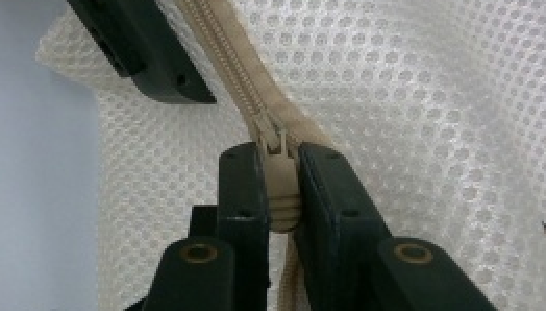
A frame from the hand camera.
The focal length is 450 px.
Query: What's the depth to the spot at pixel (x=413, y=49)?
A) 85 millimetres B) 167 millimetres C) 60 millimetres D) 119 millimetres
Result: D)
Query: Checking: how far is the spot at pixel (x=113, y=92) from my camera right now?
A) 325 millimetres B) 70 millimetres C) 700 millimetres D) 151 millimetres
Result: D)
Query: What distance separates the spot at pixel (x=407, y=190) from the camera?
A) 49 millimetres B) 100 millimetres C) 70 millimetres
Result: B)
